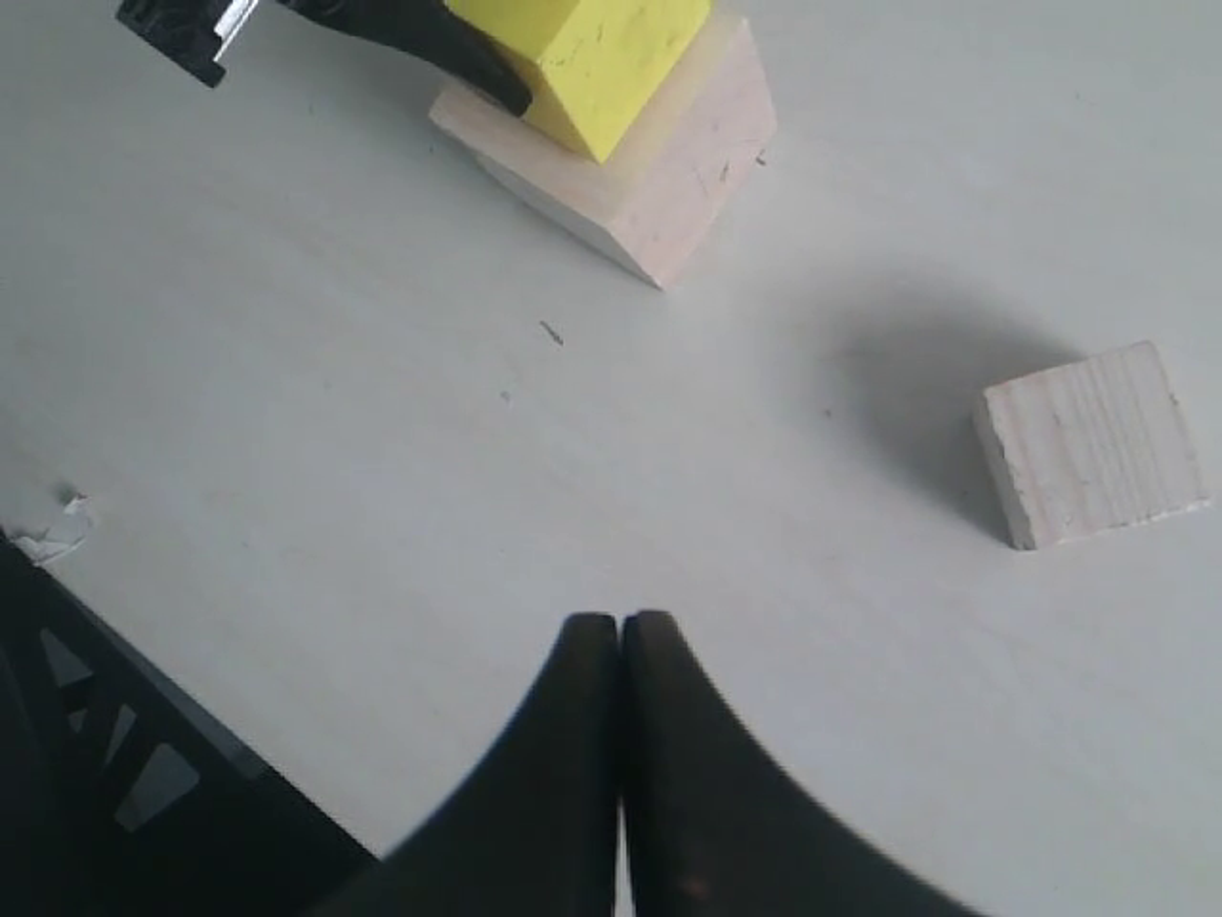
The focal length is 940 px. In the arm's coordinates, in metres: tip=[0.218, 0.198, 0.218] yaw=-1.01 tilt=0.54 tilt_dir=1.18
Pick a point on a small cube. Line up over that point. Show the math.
Small cube: pixel (1089, 444)
Where the gripper would land: (811, 562)
Error right in the picture ≈ 0.084 m
Error up in the picture ≈ 0.042 m
Picture right, in the arm's axes = (cos(yaw), sin(yaw)) = (cos(-1.01), sin(-1.01)) = (0.532, -0.847)
Picture up, in the arm's axes = (-sin(yaw), cos(yaw)) = (0.847, 0.532)
Move = error right · picture right + error up · picture up = 0.084 · (0.532, -0.847) + 0.042 · (0.847, 0.532) = (0.080, -0.049) m
New position = tip + move = (0.218, 0.198) + (0.080, -0.049) = (0.298, 0.149) m
Length of the move = √(0.080² + (-0.049)²) = 0.094 m
Lined up before moving (within 0.02 m)? 0.094 ≥ 0.02, so no
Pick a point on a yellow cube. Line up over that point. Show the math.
Yellow cube: pixel (592, 58)
Where the gripper would land: (811, 562)
Error right in the picture ≈ -0.046 m
Error up in the picture ≈ 0.140 m
Picture right, in the arm's axes = (cos(yaw), sin(yaw)) = (cos(-1.01), sin(-1.01)) = (0.532, -0.847)
Picture up, in the arm's axes = (-sin(yaw), cos(yaw)) = (0.847, 0.532)
Move = error right · picture right + error up · picture up = -0.046 · (0.532, -0.847) + 0.140 · (0.847, 0.532) = (0.094, 0.113) m
New position = tip + move = (0.218, 0.198) + (0.094, 0.113) = (0.312, 0.311) m
Length of the move = √(0.094² + 0.113²) = 0.147 m
Lined up before moving (within 0.02 m)? 0.147 ≥ 0.02, so no
